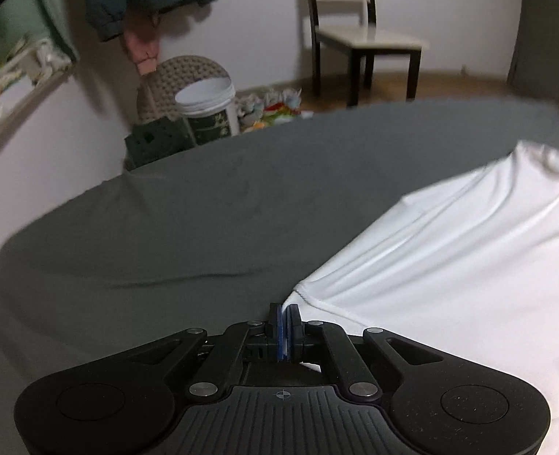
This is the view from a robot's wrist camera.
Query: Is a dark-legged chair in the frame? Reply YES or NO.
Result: YES
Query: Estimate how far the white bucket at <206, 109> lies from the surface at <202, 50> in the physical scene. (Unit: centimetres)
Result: 45.2 centimeters
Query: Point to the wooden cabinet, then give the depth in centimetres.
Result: I can't find the wooden cabinet in this picture.
